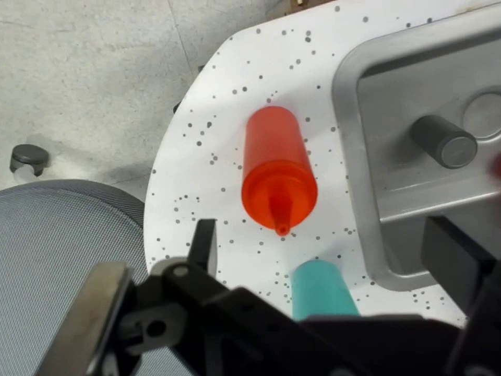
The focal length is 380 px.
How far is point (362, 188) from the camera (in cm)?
25.5
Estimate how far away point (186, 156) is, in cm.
25.0
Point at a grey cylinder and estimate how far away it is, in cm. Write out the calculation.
Position in the image: (445, 141)
Opposite edges: (430, 156), (456, 126)
Size in the image = sqrt((456 - 430)^2 + (156 - 126)^2) = 40 px
Physical size: about 2.7 cm
Distance from the camera = focal length * physical size / size in the image = 380 * 2.7 / 40 = 25.6 cm
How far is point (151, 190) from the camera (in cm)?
26.0
